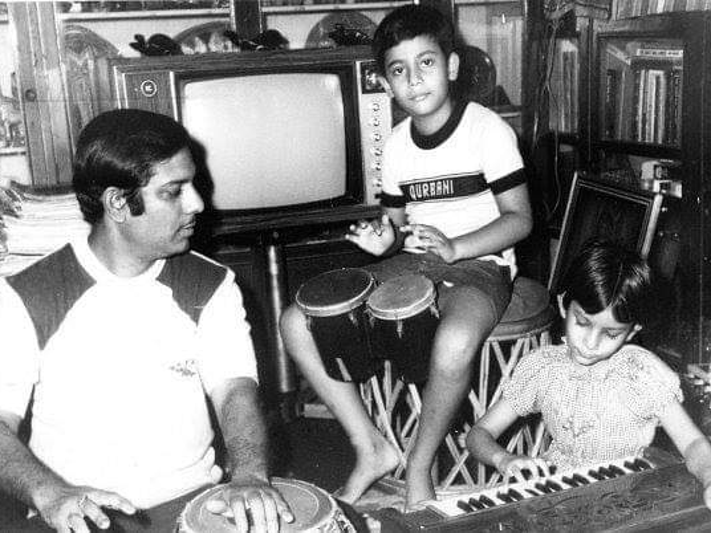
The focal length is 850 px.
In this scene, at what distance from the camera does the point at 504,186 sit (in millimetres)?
2590

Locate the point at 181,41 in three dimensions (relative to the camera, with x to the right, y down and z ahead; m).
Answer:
(-0.77, -1.00, 3.77)

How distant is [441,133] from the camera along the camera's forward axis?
2.68 metres

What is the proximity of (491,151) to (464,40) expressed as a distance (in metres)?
1.57

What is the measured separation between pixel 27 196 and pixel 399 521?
1.88 m

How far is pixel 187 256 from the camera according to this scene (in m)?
1.97

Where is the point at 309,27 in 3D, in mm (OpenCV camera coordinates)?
(-220, -1150, 4088)

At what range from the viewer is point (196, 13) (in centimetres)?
368

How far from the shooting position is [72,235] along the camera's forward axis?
273 centimetres

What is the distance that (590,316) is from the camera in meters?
1.95

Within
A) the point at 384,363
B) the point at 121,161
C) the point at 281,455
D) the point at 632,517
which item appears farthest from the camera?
the point at 281,455

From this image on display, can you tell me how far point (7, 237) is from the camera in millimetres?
2689

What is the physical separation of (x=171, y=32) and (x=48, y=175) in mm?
995

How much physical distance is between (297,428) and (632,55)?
1.99m

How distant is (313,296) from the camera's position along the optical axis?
97.5 inches

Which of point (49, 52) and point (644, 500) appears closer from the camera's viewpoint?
point (644, 500)

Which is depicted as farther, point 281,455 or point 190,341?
point 281,455

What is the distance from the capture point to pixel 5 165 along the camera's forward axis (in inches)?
151

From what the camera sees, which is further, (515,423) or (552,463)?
(515,423)

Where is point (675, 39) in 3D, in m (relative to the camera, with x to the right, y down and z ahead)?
(1.15, -0.82, 3.07)

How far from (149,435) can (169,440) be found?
4 centimetres

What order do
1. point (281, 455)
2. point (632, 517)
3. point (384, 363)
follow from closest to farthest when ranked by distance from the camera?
point (632, 517)
point (384, 363)
point (281, 455)

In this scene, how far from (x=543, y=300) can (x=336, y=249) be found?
1.15 meters
